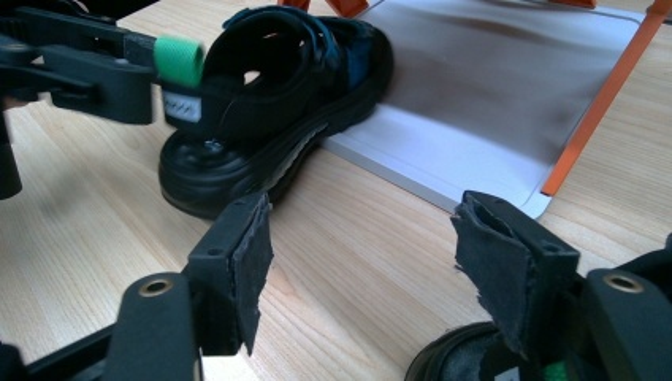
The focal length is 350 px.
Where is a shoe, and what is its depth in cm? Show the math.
Location: (317, 61)
Edge pixels: (210, 47), (308, 152)
Size in pixels = sqrt((308 - 210)**2 + (152 - 47)**2) = 144 px
True size ~ 8.4 cm
Distance = focal length * true size / size in pixels = 350 * 8.4 / 144 = 20.4 cm
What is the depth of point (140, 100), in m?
0.151
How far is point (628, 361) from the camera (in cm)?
4.8
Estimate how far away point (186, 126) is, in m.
0.187
